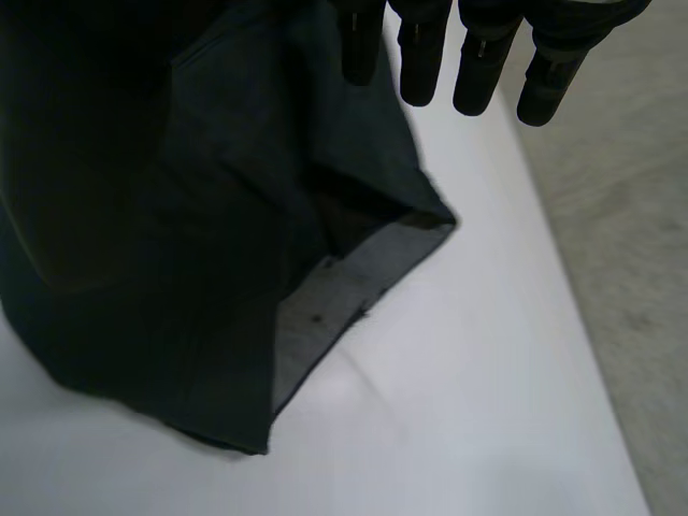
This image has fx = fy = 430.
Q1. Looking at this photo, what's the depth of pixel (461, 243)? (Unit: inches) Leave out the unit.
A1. 17.0

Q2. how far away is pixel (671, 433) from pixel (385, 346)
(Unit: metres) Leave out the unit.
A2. 0.503

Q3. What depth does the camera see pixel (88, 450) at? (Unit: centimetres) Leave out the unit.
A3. 16.1

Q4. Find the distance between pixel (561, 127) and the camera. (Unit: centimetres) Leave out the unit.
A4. 69.6

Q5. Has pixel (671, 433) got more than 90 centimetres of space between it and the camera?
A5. no

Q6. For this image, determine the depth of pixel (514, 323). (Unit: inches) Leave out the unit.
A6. 18.0

